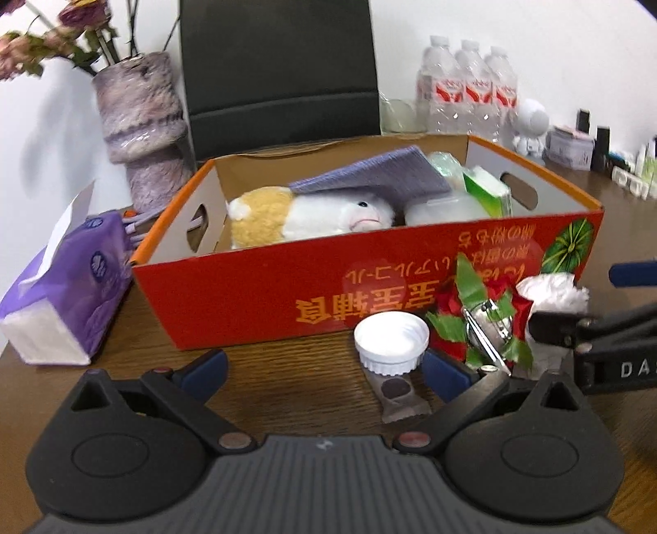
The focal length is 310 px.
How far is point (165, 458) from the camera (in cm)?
4.8
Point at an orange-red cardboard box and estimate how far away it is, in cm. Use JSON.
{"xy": [210, 295], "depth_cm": 15.9}
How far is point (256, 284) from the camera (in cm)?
15.7
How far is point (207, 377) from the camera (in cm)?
11.2
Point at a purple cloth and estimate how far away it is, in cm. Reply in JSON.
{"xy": [402, 175], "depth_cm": 20.1}
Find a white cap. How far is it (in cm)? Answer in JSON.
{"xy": [391, 340], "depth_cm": 16.0}
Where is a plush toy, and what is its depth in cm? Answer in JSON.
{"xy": [267, 215], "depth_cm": 20.3}
